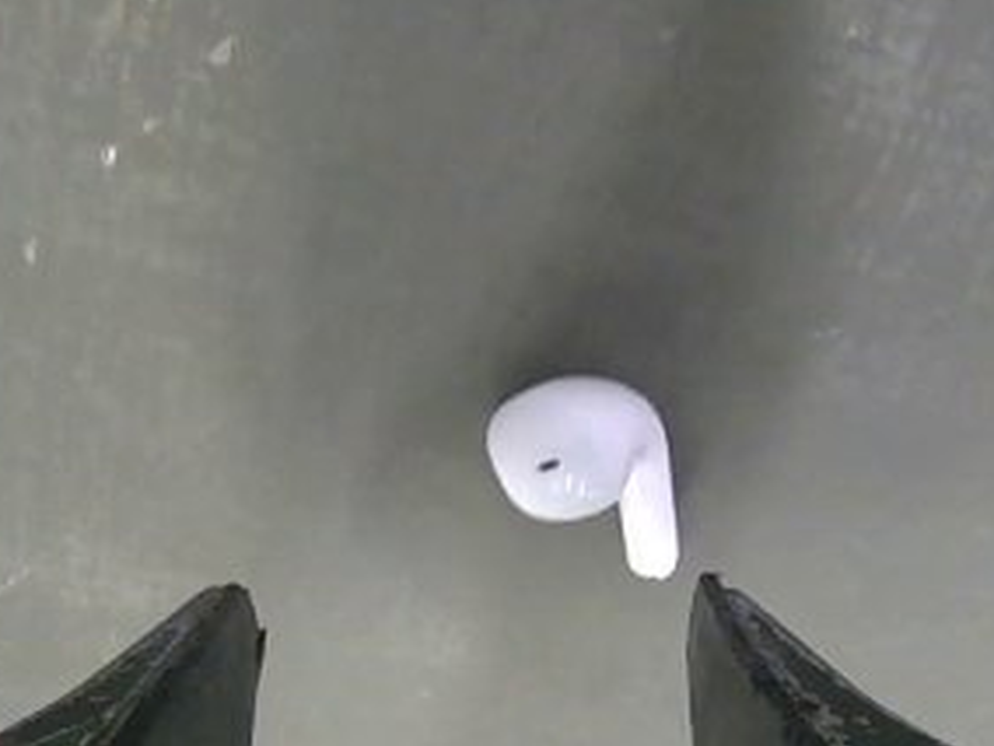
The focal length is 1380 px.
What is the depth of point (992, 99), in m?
0.134
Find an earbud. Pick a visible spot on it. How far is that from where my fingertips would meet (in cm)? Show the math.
Where the fingertips would meet: pixel (472, 614), depth ~ 14.9 cm
Earbud: pixel (582, 450), depth ~ 14.7 cm
Forward = object depth - fingertip depth = 14.7 - 14.9 = -0.2 cm
Right of the fingertips ~ 1.2 cm
Down from the fingertips ~ -1.8 cm
Distance = sqrt(forward**2 + right**2 + down**2) = sqrt((-0.2)**2 + 1.2**2 + (-1.8)**2) = 2.2 cm
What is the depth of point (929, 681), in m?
0.182
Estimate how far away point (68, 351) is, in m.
0.152
